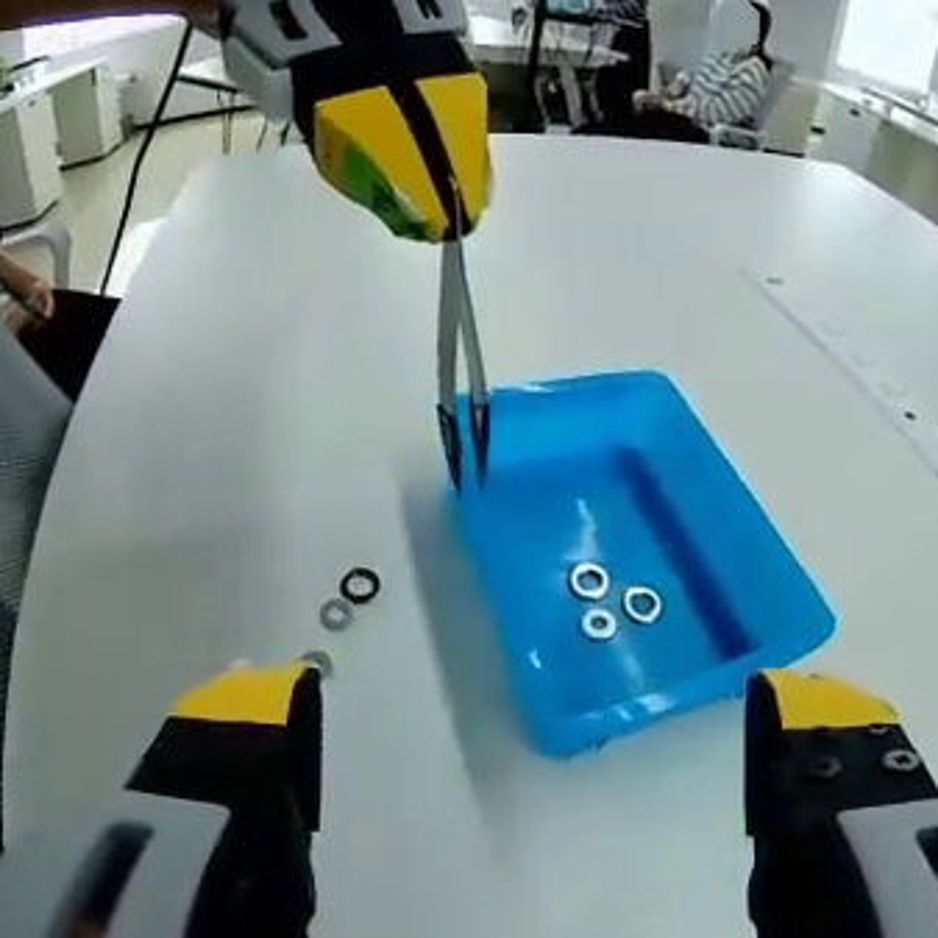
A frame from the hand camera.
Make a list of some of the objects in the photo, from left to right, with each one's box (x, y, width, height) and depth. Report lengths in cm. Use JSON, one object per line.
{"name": "white cabinet", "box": [50, 64, 72, 100], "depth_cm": 259.0}
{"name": "black rubber ring", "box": [340, 568, 41, 36], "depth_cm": 24.9}
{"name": "blue plastic tray", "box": [456, 373, 379, 384], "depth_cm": 31.8}
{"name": "metal washer", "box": [568, 559, 42, 42], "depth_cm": 26.3}
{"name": "metal washer", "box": [621, 585, 41, 38], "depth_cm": 25.5}

